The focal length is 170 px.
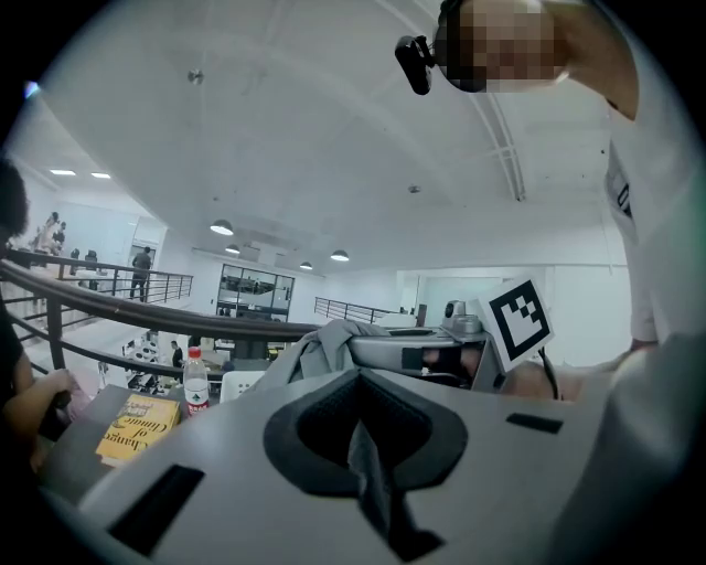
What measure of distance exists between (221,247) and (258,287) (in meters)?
2.039

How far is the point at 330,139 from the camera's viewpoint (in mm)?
2034

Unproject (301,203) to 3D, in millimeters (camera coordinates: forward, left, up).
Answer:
(3569, 1228, 1904)

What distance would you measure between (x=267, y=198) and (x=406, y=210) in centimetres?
319.0

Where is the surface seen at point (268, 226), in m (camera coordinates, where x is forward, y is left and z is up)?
(4.564, 2.589, 1.762)

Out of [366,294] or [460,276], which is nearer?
[460,276]

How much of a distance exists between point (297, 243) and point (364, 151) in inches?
155.54

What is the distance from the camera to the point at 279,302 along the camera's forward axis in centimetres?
606.5

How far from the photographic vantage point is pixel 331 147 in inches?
85.51

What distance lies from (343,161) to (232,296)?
5.827 metres

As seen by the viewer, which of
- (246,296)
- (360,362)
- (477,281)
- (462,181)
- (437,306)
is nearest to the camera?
(360,362)

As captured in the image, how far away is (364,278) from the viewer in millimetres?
5422

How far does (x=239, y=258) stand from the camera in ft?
17.975

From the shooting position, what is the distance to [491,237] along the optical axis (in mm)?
2636

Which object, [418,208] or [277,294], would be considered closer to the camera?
[418,208]

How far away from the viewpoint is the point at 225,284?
5.241m

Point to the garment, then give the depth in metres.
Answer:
[313, 355], 0.181 metres

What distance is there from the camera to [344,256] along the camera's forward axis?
4286 millimetres
